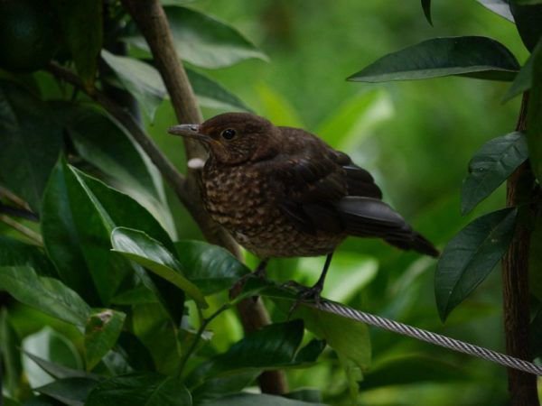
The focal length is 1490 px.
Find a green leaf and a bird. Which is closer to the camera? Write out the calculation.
Green leaf: at (443, 61), depth ≈ 89.7 cm
Bird: at (290, 191), depth ≈ 107.8 cm
Comparison: 89.7 < 107.8
Closer: green leaf
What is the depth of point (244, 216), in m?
1.075
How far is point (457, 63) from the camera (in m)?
0.894
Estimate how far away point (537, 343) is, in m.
0.928
